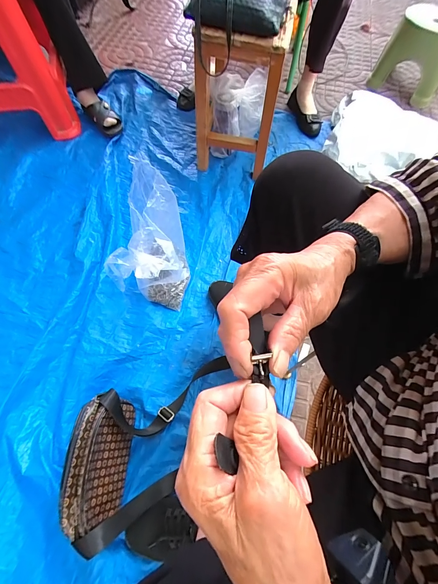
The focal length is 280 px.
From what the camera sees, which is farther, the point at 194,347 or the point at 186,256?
the point at 186,256

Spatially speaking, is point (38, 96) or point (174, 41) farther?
point (174, 41)

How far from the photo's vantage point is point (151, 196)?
55.3 centimetres

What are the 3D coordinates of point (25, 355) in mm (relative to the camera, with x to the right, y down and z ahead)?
(-462, 151, 667)

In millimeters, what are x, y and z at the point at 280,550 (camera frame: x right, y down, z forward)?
(27, 113, 122)

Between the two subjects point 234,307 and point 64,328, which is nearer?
point 234,307

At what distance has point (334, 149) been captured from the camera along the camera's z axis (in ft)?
2.946

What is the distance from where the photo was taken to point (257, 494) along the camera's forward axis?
0.420 feet

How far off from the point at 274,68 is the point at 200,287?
0.556 metres

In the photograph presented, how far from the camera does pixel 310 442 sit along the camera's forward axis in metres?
0.385

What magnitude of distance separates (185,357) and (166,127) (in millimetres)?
839

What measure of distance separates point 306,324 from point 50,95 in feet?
3.574

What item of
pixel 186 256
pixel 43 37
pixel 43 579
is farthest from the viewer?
pixel 43 37

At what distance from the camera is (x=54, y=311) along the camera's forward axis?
0.717m

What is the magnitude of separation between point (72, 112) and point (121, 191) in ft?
1.141

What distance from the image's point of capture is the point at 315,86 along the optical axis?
3.737 feet

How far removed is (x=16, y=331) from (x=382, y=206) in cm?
79.7

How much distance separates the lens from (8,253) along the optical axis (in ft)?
2.521

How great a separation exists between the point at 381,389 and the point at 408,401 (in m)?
0.035

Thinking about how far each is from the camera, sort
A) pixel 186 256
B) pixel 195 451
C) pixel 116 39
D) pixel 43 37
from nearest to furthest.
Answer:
pixel 195 451, pixel 186 256, pixel 43 37, pixel 116 39

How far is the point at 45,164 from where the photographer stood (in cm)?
89.9

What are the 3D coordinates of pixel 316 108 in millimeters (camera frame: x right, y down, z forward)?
(383, -718, 1092)

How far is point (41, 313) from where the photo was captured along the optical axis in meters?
0.711
